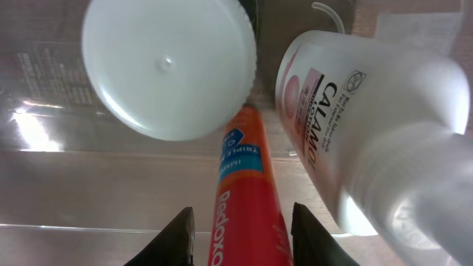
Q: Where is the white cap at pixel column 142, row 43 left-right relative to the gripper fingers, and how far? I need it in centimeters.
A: 1.4 centimeters left
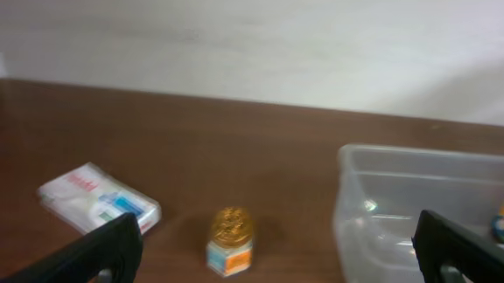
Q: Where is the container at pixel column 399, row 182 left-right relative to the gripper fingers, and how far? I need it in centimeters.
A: 13.9 centimeters right
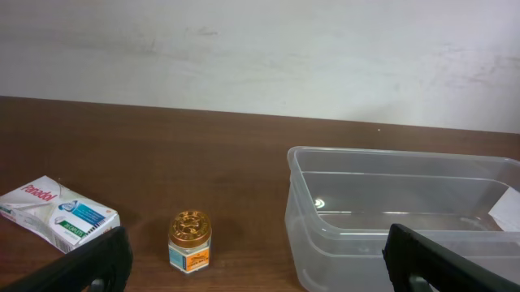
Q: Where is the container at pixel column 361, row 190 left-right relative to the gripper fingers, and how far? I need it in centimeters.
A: 13.4 centimeters right
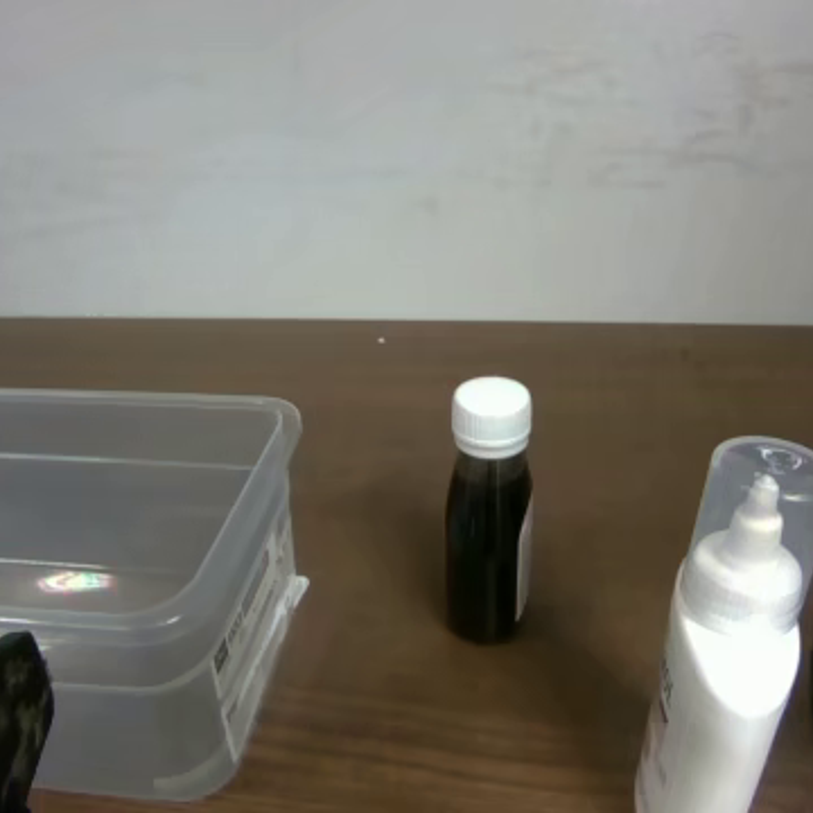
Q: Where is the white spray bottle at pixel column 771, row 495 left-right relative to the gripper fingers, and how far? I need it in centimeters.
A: 8.8 centimeters right
